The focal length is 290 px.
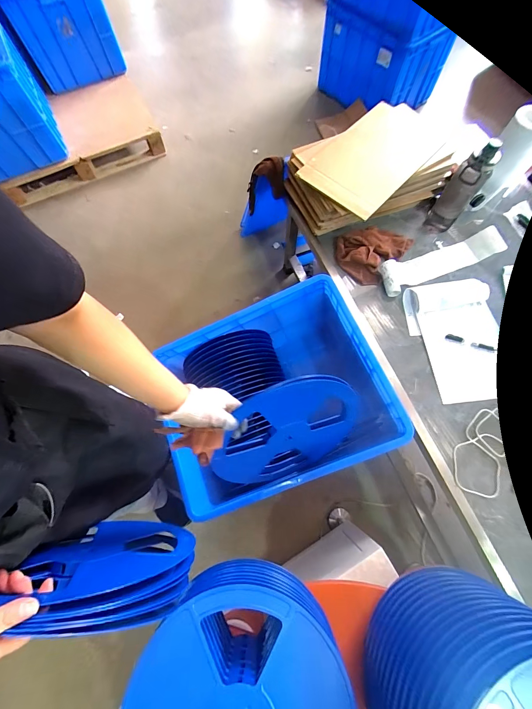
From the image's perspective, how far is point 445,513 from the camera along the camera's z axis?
1.030 metres

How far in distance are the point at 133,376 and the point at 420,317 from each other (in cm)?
75.5

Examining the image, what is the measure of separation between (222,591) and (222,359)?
0.565 metres

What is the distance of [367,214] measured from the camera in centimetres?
76.8

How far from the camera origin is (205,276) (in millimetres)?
1409

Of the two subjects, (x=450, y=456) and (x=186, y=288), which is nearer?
(x=450, y=456)

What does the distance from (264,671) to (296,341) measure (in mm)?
881

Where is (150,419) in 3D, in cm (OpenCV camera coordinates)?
(-27.5, 15.4, 68.3)

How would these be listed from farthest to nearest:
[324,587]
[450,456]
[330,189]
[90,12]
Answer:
[90,12], [330,189], [450,456], [324,587]

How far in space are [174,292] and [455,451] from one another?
4.310 feet

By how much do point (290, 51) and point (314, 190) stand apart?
5.665 ft

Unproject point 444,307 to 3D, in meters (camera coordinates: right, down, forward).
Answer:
(0.504, -0.132, 0.814)

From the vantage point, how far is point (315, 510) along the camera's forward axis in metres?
1.061

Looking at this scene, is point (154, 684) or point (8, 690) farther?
point (8, 690)

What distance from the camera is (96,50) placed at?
5.306 ft

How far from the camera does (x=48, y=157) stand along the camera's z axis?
1.536 m

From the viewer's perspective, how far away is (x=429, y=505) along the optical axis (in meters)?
1.054

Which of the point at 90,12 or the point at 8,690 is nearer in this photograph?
the point at 8,690

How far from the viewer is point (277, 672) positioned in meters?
0.411

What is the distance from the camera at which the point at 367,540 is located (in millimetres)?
738

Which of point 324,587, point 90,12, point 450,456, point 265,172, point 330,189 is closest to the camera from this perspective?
point 324,587

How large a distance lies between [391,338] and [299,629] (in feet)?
2.209

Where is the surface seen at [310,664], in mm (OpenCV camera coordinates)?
(63, 445, 414)
